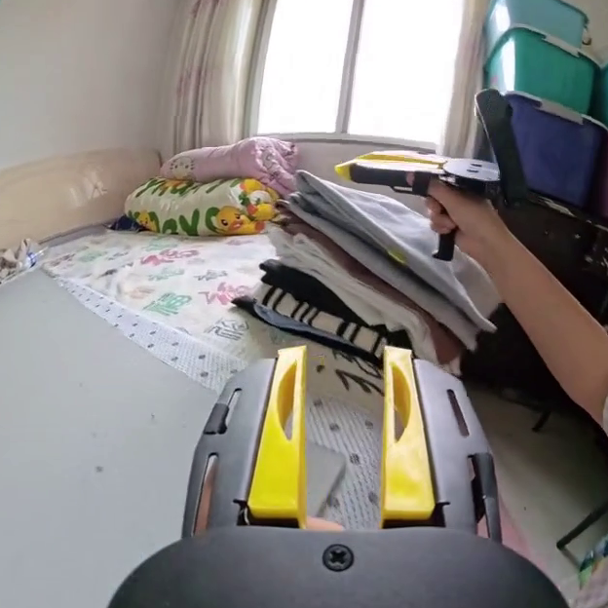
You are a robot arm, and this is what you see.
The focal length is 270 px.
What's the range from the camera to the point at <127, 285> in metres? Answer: The depth is 0.8 meters.
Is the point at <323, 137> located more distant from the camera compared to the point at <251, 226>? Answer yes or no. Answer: yes
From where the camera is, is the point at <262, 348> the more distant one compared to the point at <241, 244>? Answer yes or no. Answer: no
